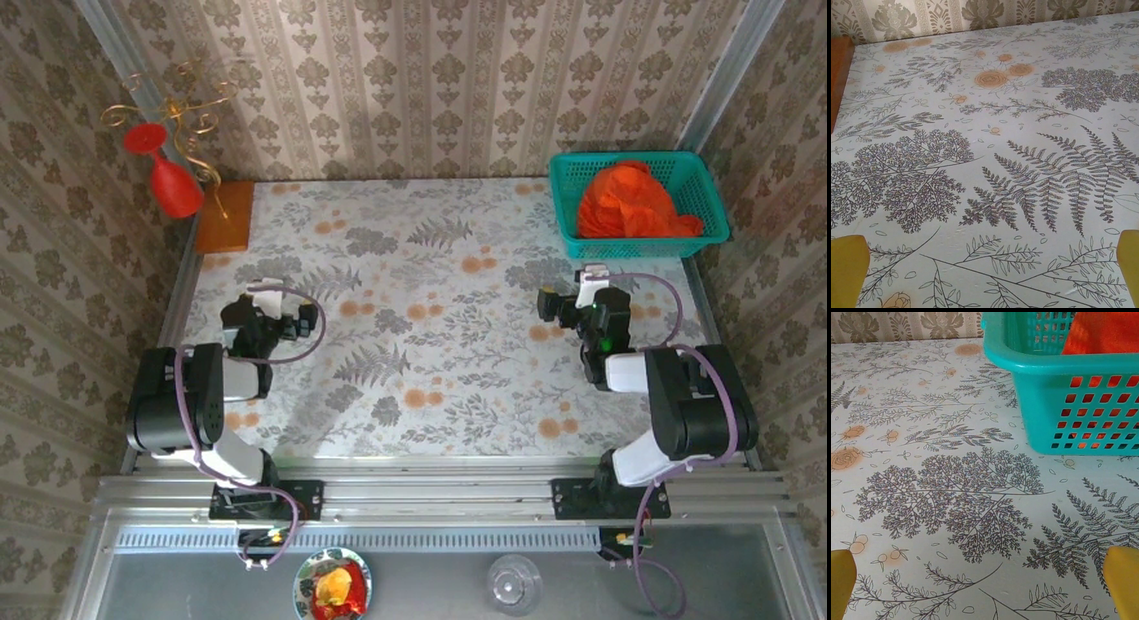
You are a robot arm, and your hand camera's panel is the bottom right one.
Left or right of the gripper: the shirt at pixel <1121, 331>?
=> right
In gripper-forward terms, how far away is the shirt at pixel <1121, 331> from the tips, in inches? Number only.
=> 6.6
